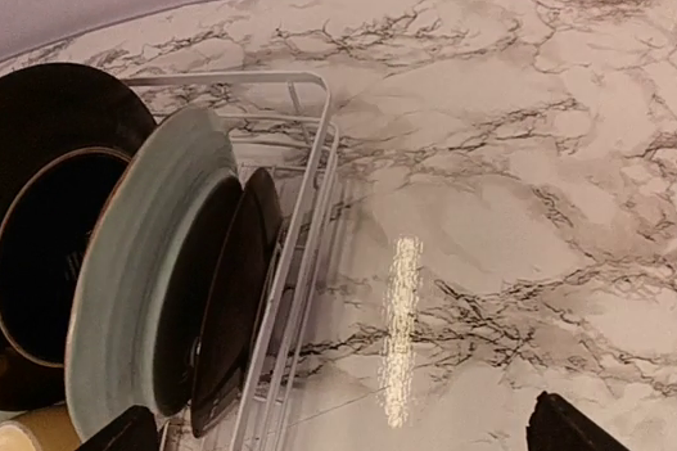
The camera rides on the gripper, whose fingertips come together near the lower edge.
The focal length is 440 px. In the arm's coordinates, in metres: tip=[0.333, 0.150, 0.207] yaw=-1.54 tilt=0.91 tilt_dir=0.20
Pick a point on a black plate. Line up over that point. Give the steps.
Black plate: pixel (231, 315)
Going straight down, the gripper lands at: (401, 413)
Offset right in the image ≈ -0.061 m
Offset up in the image ≈ 0.045 m
Image right, in the arm's axes = (cos(yaw), sin(yaw)) = (cos(-1.54), sin(-1.54)) = (0.031, -1.000)
Image up, in the arm's axes = (-sin(yaw), cos(yaw)) = (1.000, 0.031)
Move = offset right × image right + offset up × image up = -0.061 × (0.031, -1.000) + 0.045 × (1.000, 0.031) = (0.043, 0.062) m
Target = tip + move = (0.333, 0.150) + (0.043, 0.062) = (0.376, 0.212) m
Distance to move = √(0.043² + 0.062²) = 0.075 m
Lined up already (within 0.02 m)? 0.075 ≥ 0.02, so no
